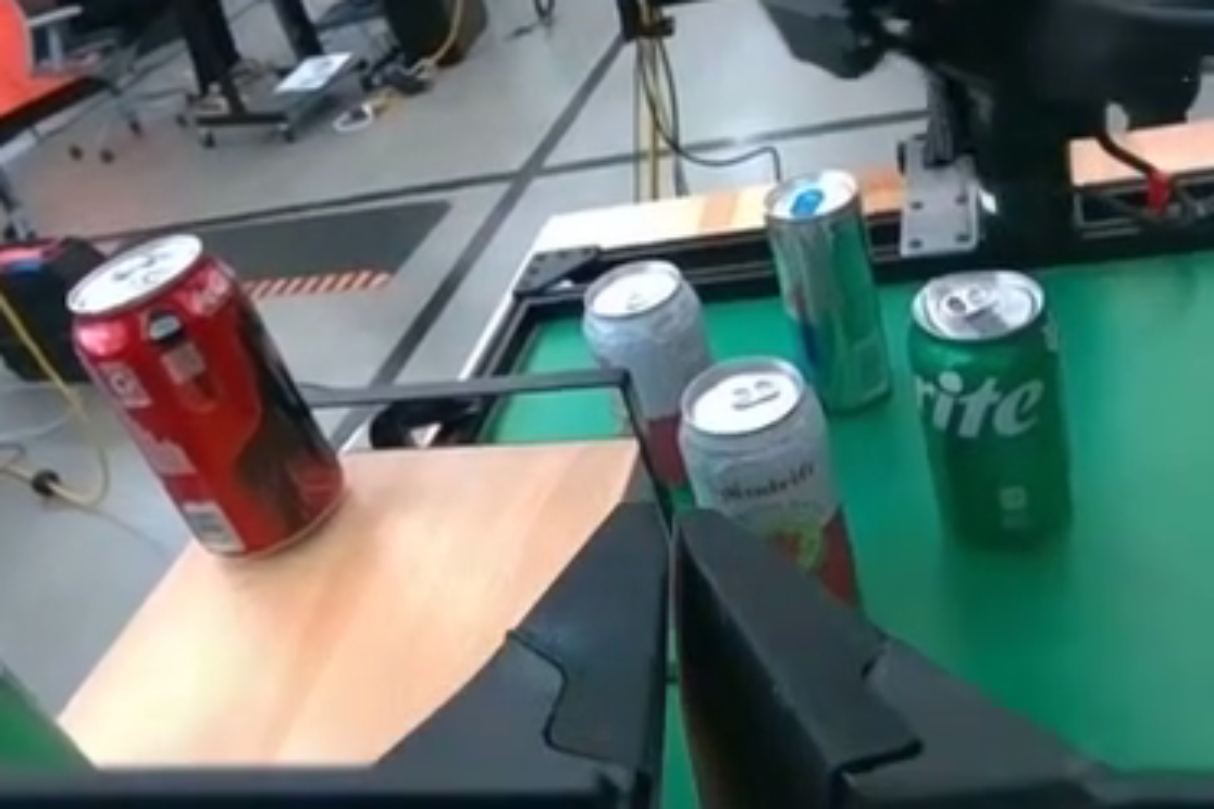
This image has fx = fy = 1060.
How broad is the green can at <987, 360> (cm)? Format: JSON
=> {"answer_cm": 5.8}
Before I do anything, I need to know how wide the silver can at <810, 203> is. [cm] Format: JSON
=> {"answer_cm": 5.0}
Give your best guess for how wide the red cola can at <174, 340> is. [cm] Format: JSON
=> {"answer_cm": 6.1}
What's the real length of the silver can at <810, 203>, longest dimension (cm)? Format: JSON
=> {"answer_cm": 13.9}
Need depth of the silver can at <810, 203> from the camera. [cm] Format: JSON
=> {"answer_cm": 57.0}
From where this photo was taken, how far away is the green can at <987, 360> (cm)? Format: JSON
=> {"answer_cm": 45.1}
